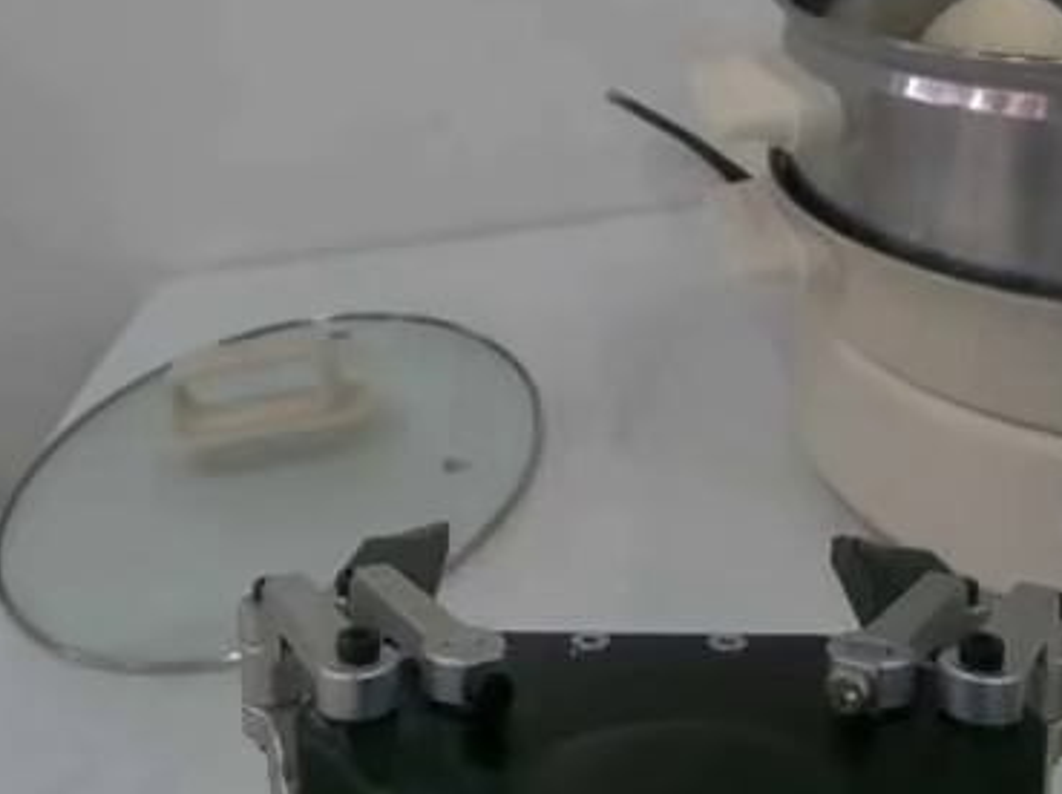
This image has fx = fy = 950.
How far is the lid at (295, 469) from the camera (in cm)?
45.9
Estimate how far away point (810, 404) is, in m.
0.417
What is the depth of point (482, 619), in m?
0.393
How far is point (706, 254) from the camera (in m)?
0.648
